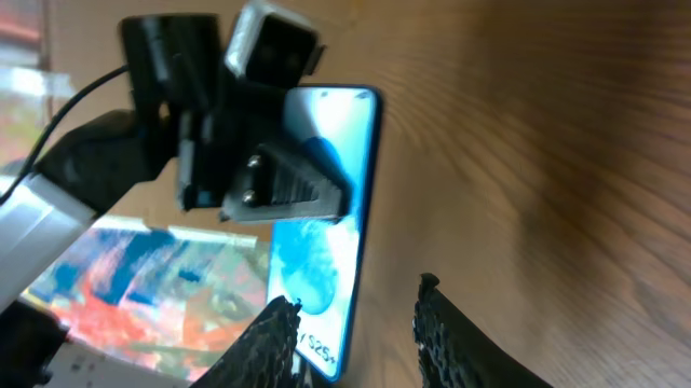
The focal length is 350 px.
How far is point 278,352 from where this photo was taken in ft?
0.265

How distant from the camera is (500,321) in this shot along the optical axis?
0.781 feet

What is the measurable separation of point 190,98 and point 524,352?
0.278m

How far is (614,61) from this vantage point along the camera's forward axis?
0.627 feet

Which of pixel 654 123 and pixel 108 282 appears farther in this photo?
pixel 108 282

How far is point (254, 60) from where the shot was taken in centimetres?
20.1

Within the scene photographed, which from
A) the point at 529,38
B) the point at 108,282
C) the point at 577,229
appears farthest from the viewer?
the point at 108,282

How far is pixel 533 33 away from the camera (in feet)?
0.826

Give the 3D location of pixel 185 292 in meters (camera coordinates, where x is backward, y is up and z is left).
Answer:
(-1.028, -0.297, 0.463)

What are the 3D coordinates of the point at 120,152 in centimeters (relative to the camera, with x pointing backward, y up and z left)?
(-25.1, 2.9, 16.0)

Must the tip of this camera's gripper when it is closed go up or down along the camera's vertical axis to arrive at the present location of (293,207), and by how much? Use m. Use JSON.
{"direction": "up", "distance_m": 0.026}

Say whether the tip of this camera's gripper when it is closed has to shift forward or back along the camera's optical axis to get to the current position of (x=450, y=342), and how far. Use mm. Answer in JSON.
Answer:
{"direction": "back", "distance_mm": 27}

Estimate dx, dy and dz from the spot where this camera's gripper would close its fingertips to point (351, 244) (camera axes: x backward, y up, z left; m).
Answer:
(-0.079, 0.009, -0.005)

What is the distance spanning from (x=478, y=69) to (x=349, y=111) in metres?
0.191

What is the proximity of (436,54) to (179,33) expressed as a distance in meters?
0.266

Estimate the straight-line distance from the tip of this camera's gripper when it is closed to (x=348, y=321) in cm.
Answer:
9.4

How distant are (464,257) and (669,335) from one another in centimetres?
14.3

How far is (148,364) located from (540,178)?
1.303m

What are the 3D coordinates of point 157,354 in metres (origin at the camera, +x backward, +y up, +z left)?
(-1.109, -0.518, 0.592)

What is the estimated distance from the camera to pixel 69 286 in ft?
3.151

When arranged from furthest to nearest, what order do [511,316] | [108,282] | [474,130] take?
[108,282]
[474,130]
[511,316]

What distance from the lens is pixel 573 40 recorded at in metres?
0.219

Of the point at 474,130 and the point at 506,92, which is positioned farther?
the point at 474,130

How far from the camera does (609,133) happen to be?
18.7 centimetres

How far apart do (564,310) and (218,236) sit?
2.941 ft

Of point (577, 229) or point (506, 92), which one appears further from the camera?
point (506, 92)

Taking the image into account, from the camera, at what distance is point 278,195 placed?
0.201m
